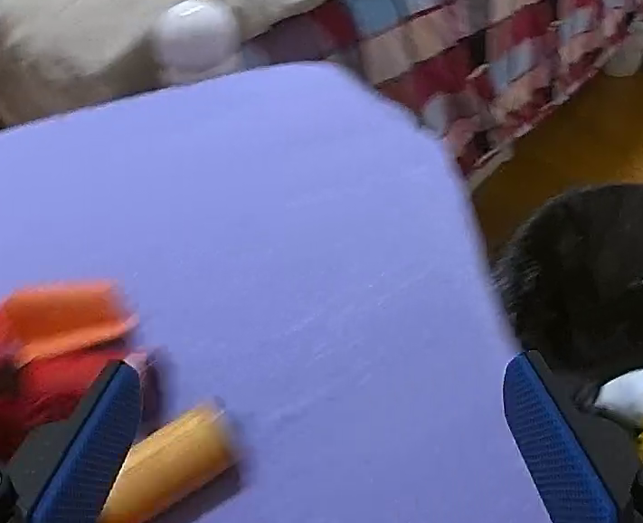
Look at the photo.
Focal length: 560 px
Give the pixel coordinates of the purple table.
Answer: (223, 230)
